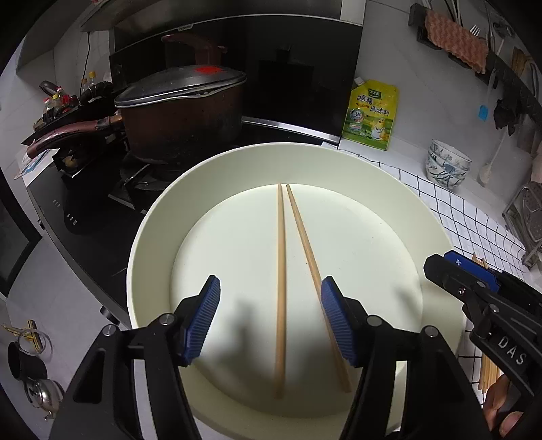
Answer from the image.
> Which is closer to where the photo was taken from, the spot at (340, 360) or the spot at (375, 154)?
the spot at (340, 360)
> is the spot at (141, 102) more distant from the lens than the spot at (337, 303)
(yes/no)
yes
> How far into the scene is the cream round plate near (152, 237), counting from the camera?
5.9 inches
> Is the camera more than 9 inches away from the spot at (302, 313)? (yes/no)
no
